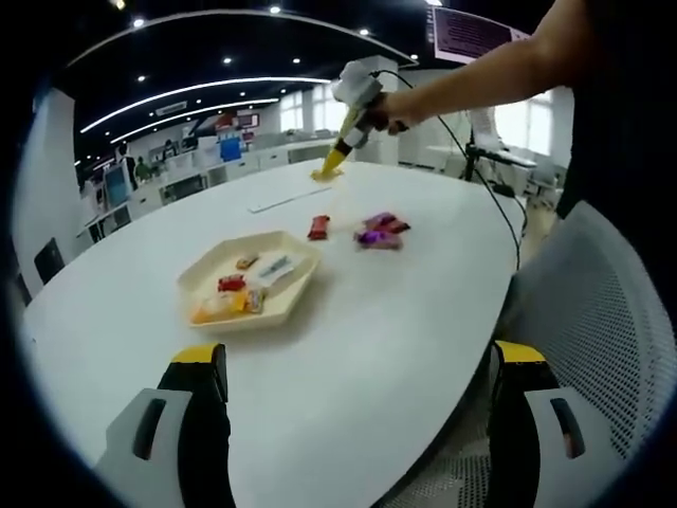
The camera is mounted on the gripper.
- depth of the spot at (273, 406)
In millimeters, please. Number only.
= 156
- What's the camera's distance to the spot at (537, 223)? In millimeters, please. Number only.
= 2292
- Is the spot at (468, 294) farther from the camera than the spot at (336, 435)?
= Yep
- In three-dimensional space, how far apart are the spot at (456, 156) and the spot at (468, 294)? In millimeters, please. Number only.
= 1934
- need distance the spot at (438, 434) to the spot at (420, 152)
In millimeters, please. Number only.
= 5174
